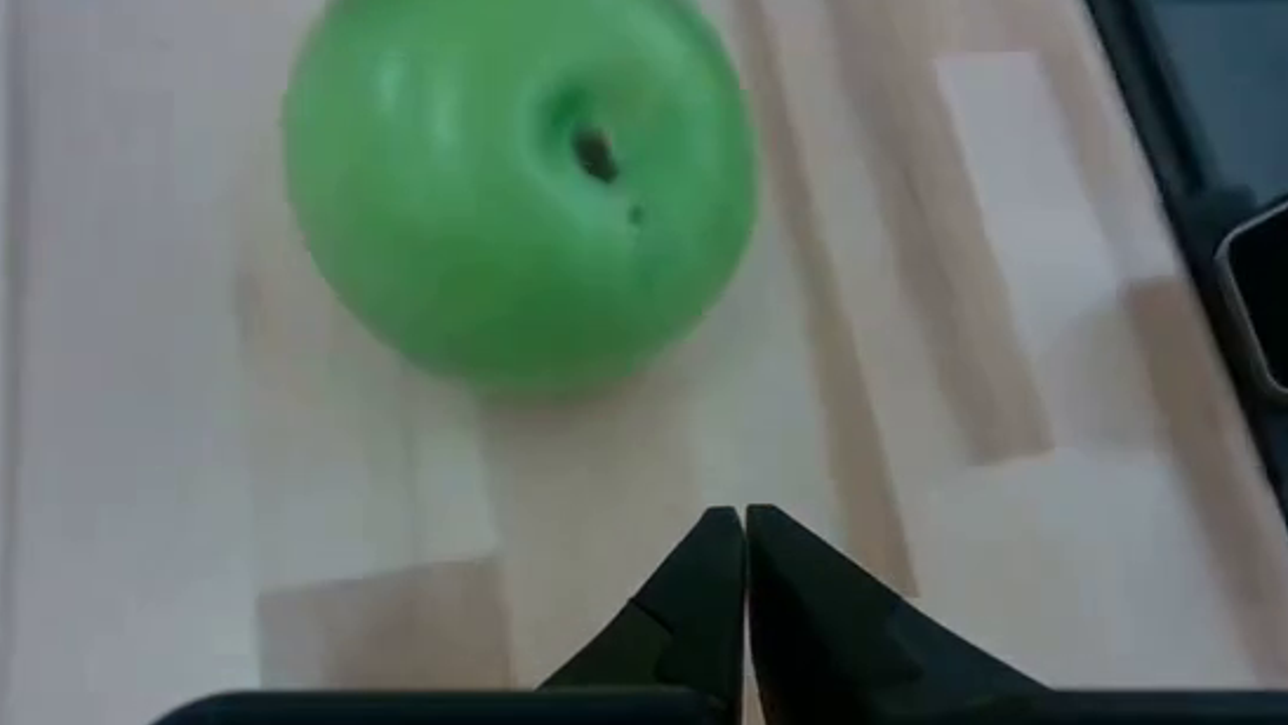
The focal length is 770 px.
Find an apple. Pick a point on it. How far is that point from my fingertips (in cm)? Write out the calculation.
Where the fingertips would meet: at (742, 541), depth ≈ 11.0 cm
Apple: at (519, 177), depth ≈ 10.4 cm
Ahead = object depth - fingertip depth = 10.4 - 11.0 = -0.6 cm
Right of the fingertips ≈ -3.1 cm
Down from the fingertips ≈ -5.1 cm
Distance = √(ahead² + right² + down²) = √((-0.6)² + (-3.1)² + (-5.1)²) = 6.0 cm
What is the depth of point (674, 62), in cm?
11.3
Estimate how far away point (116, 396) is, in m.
0.151
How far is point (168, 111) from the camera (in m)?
0.169
